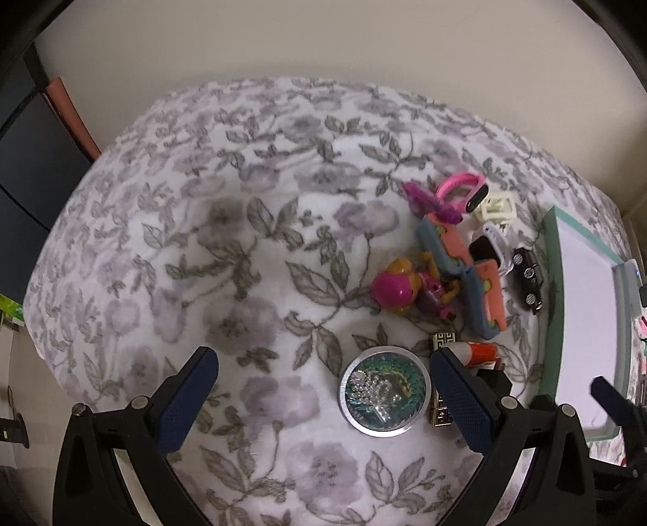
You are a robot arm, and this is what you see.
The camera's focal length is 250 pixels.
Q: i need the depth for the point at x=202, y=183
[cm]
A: approximately 29.4 cm
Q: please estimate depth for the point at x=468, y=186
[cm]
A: approximately 27.4 cm
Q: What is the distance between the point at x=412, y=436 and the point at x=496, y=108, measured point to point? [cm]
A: approximately 54.8 cm
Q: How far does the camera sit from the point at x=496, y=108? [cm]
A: approximately 33.2 cm
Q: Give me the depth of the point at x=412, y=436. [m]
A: approximately 0.164 m
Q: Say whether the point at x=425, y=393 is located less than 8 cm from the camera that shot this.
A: no
